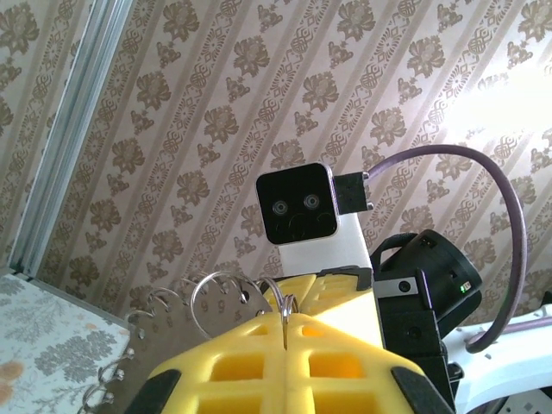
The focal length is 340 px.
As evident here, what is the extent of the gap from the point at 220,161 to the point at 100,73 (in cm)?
27.1

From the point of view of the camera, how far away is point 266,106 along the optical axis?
625 millimetres

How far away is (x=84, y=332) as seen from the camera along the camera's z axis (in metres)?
0.59

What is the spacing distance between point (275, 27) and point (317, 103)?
154 mm

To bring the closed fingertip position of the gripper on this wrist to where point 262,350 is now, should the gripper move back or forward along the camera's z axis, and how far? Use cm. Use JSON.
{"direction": "back", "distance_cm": 2.3}

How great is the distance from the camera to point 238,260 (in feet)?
2.26

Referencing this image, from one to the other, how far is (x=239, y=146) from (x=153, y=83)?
0.20 m

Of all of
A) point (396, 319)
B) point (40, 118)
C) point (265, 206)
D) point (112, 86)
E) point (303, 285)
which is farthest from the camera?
point (112, 86)

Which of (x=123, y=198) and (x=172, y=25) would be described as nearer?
(x=172, y=25)

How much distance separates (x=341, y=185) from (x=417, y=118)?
1.651 ft

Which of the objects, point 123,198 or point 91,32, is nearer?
point 91,32

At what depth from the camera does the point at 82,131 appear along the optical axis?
0.64 m

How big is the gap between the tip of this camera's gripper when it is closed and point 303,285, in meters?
0.06

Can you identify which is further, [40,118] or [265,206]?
[40,118]

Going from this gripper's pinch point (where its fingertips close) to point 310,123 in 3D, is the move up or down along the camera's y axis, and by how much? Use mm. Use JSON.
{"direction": "up", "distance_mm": 191}

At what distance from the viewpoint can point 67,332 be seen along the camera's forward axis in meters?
0.57

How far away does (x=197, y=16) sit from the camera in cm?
59.9

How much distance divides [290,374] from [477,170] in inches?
27.00

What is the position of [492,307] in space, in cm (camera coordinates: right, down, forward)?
(43.7, 20.5, 68.1)

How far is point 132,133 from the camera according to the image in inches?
25.48

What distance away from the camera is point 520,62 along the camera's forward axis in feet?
1.93

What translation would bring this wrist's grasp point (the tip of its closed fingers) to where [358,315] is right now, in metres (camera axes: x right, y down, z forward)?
(0.024, 0.001, 0.016)

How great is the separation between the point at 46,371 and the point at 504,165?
2.776ft

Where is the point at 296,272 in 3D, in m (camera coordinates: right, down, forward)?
(0.010, 0.038, 0.198)

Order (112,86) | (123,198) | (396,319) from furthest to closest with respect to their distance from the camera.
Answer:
1. (123,198)
2. (112,86)
3. (396,319)

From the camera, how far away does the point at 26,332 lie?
21.19 inches

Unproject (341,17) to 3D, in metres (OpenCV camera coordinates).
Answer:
(0.111, -0.335, 0.588)
